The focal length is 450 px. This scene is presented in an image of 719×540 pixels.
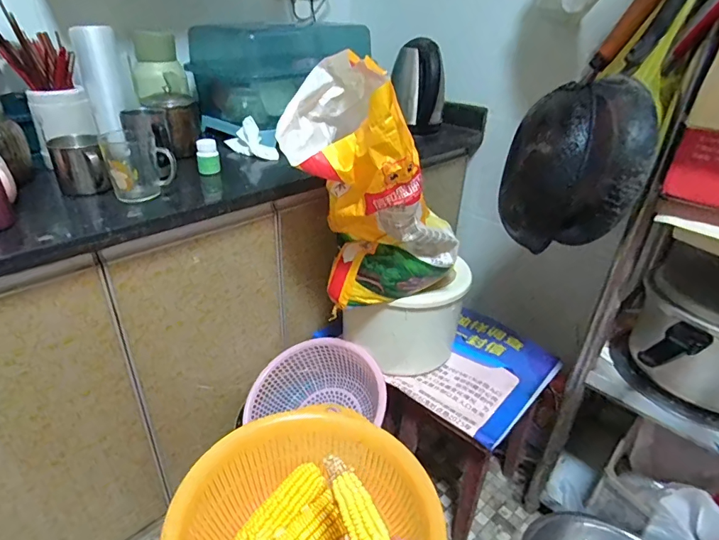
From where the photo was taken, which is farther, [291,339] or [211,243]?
[291,339]

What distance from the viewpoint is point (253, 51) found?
3.178ft

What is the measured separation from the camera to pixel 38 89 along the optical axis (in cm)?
83.5

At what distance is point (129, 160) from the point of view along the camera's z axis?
0.762 metres

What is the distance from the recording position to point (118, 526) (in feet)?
3.113

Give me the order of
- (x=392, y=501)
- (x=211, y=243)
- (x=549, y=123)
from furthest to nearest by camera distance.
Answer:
1. (x=211, y=243)
2. (x=549, y=123)
3. (x=392, y=501)

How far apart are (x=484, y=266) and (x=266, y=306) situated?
2.645 feet

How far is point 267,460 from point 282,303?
45.0 cm

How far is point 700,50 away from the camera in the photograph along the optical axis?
0.635 m

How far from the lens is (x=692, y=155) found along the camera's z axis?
643mm

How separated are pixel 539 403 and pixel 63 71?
4.518 ft

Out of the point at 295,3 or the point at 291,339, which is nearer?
the point at 291,339

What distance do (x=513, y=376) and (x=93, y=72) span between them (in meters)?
1.112

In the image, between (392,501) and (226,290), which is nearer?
(392,501)

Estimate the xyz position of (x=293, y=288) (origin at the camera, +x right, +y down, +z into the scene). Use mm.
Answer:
(-157, 44, 1040)

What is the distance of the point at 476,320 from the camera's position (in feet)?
3.985

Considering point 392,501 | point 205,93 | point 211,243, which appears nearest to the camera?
point 392,501

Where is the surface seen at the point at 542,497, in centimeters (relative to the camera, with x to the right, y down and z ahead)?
(44.8, 56.0, 112.1)

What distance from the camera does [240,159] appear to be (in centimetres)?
103.9

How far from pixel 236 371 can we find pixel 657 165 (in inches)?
34.98

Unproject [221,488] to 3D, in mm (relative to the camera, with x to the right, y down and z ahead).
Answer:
(-182, 287, 578)

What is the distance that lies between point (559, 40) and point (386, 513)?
0.999 meters

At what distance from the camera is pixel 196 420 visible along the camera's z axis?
996mm
